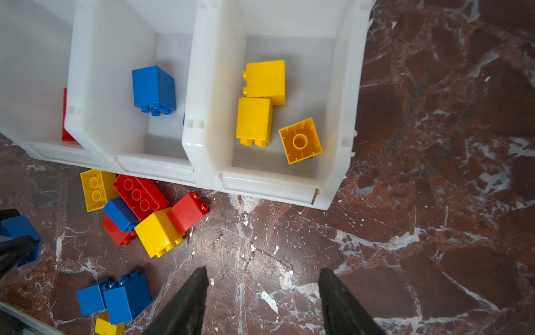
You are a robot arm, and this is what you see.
If I tell you to grab whichever is farther left in the image, which do you take, the blue lego @ (155, 98) or the yellow brick @ (264, 74)? Format: JSON

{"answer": "the blue lego"}

Which is nearer to bumping into the top border of the picture: the blue lego @ (155, 98) or the red lego @ (190, 208)? Format: JSON

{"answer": "the blue lego"}

Does the blue lego @ (155, 98) come before or after the image centre in a right-to-left scan? Format: JSON

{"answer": "after"}

